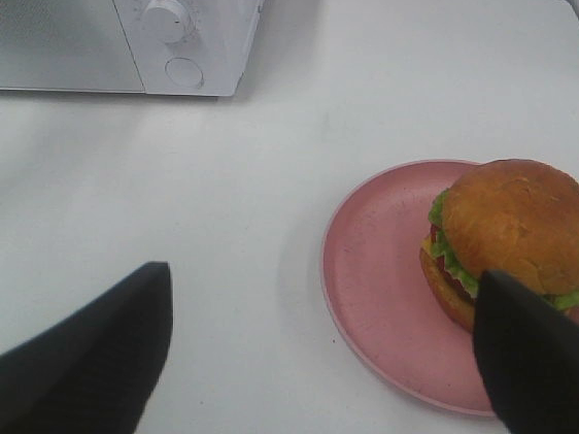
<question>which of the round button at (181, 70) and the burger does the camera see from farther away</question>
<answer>round button</answer>
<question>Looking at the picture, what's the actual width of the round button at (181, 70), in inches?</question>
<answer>1.4</answer>
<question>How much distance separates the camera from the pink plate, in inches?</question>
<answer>14.1</answer>
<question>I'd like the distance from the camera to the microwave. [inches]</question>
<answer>18.3</answer>
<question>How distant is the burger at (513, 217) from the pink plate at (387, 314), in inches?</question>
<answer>4.6</answer>
